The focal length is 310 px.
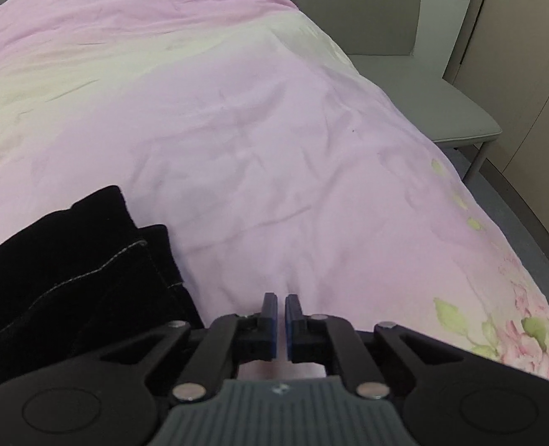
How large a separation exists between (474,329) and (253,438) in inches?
6.53

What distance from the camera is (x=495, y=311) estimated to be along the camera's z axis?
16.1cm

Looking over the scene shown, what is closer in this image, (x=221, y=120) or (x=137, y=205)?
(x=137, y=205)

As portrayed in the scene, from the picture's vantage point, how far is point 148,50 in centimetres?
34.9

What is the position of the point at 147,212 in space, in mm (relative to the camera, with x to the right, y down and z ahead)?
(-79, -7, 183)

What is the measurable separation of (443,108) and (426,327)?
2.148 feet

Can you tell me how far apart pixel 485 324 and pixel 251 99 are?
23.6 centimetres

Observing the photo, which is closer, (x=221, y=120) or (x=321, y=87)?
(x=221, y=120)

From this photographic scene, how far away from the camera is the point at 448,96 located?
662mm

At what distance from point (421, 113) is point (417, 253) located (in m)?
0.548

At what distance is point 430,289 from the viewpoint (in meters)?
0.166

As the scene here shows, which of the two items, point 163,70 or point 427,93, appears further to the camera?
point 427,93

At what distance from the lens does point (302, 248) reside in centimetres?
18.5

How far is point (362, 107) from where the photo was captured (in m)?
0.259

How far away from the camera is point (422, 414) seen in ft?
0.149

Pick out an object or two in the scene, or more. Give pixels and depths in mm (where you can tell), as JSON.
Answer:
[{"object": "grey chair", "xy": [389, 29], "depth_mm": 729}, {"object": "pants", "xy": [56, 279]}]

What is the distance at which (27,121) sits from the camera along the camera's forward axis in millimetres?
252

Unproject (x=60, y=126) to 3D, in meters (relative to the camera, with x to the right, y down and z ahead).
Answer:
(-0.212, -0.096, 0.244)
